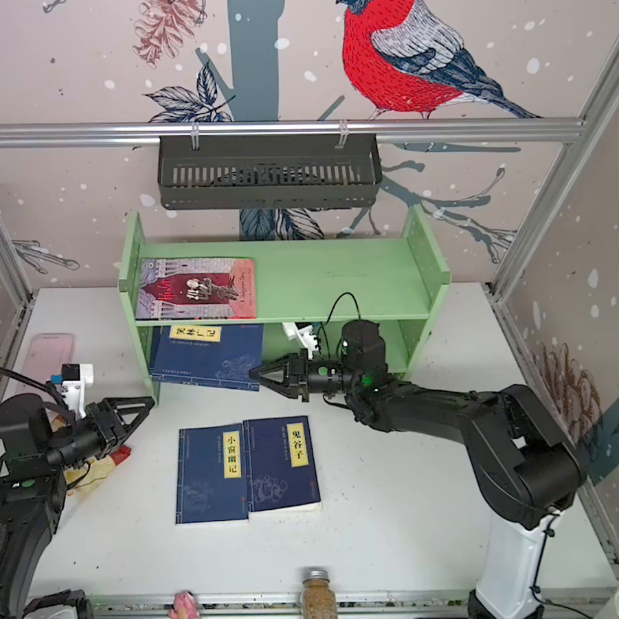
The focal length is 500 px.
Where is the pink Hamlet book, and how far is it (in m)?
(169, 288), 0.841 m
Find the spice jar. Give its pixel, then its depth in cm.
(320, 617), 72.7 cm
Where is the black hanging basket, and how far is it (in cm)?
(216, 176), 107.2 cm
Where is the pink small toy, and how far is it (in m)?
(185, 612), 0.759 m
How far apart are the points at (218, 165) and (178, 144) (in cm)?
8.3
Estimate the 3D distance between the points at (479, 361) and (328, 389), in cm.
48.2
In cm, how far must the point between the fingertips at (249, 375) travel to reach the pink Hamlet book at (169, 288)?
20.3
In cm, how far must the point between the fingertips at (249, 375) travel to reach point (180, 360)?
12.6
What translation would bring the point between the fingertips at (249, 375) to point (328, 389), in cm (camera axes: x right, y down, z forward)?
12.8, 1.8, -4.7
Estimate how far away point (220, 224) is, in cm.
113.7
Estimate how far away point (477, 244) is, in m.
1.17
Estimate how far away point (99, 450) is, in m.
0.72
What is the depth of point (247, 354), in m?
0.88
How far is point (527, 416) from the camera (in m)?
0.55
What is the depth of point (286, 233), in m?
1.16
